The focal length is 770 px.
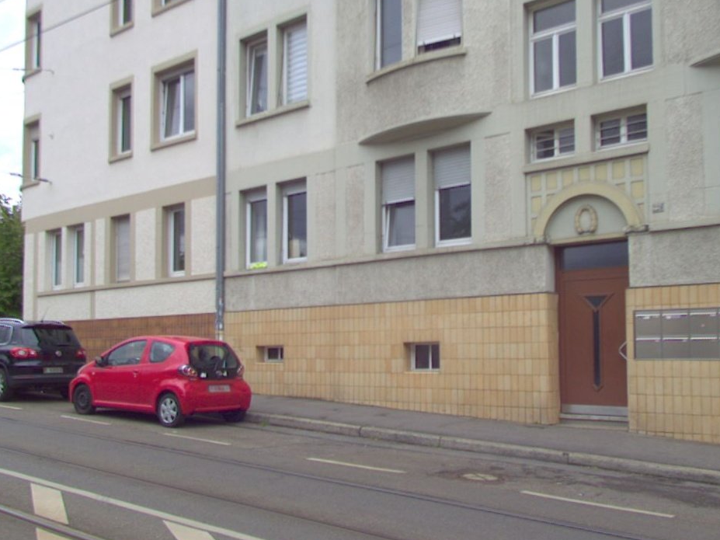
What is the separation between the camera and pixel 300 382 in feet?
50.3

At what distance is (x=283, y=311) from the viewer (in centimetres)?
1589

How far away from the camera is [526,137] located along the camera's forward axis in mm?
12708

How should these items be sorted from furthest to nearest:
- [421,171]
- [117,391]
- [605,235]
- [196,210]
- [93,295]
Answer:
1. [93,295]
2. [196,210]
3. [421,171]
4. [117,391]
5. [605,235]

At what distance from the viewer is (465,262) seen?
43.2ft

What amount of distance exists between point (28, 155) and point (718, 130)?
64.5ft

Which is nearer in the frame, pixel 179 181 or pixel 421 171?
pixel 421 171

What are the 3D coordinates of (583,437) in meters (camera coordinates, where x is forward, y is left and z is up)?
(11.07, -3.18, -2.31)

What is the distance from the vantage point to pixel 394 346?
1391 cm

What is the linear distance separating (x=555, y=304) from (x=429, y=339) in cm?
230

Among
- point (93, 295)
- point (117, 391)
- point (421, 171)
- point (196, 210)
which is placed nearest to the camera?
point (117, 391)

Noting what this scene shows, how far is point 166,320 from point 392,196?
22.5ft

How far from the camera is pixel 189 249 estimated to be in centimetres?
1799

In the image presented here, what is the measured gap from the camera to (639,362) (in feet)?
36.7

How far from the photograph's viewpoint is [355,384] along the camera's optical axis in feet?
47.3

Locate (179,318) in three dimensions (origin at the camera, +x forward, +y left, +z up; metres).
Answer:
(17.96, 4.22, -1.09)

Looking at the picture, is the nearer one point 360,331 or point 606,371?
point 606,371

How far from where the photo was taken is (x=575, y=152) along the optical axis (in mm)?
12290

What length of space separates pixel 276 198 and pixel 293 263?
139cm

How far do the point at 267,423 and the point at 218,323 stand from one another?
175 inches

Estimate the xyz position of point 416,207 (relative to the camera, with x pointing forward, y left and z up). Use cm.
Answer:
(1386, -99, 108)

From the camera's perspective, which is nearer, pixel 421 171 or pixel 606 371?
pixel 606 371

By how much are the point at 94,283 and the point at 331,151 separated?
28.1 feet
